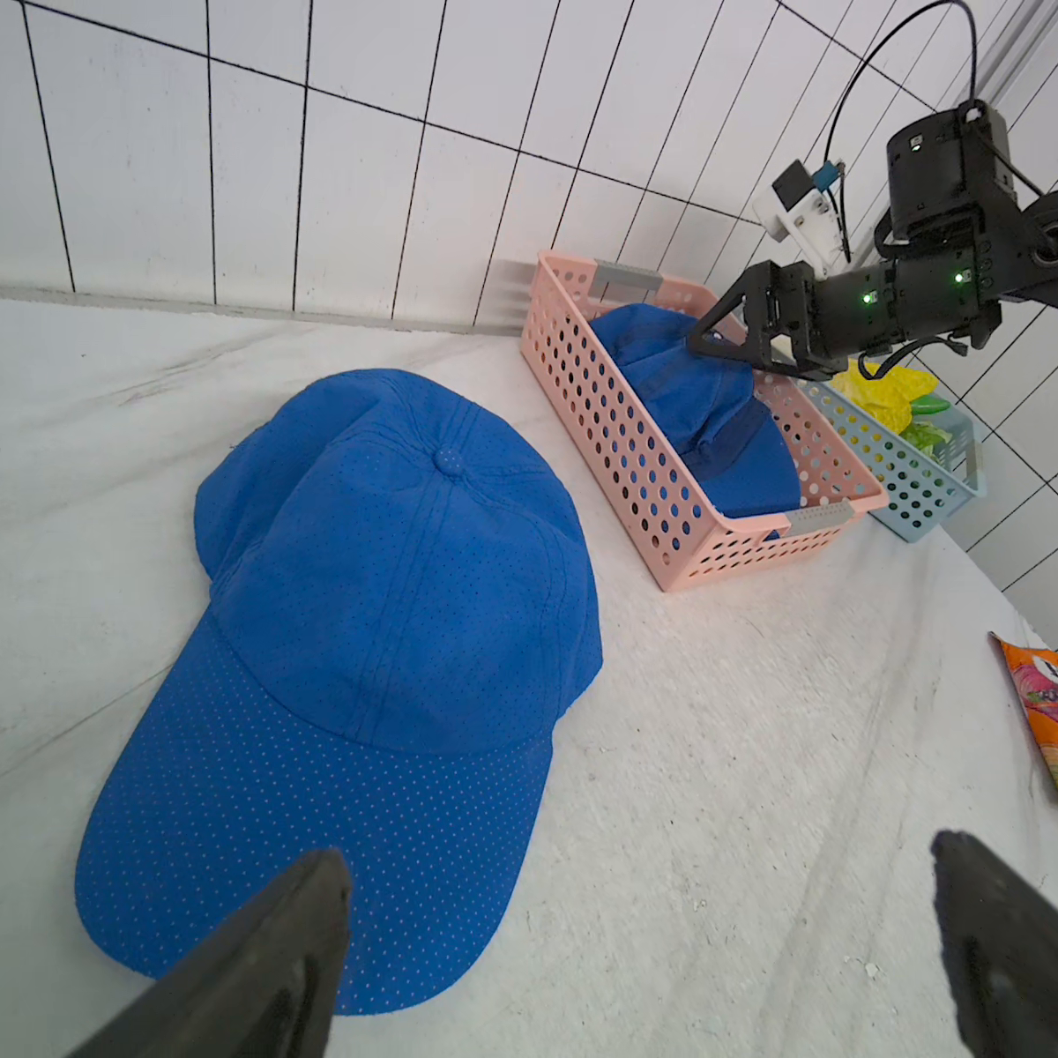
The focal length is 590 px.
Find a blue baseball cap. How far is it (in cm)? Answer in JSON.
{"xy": [391, 655], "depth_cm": 22.8}
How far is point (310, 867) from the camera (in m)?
0.085
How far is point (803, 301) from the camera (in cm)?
39.9
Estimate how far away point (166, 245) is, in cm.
37.1
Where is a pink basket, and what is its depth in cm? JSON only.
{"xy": [697, 545], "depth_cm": 38.3}
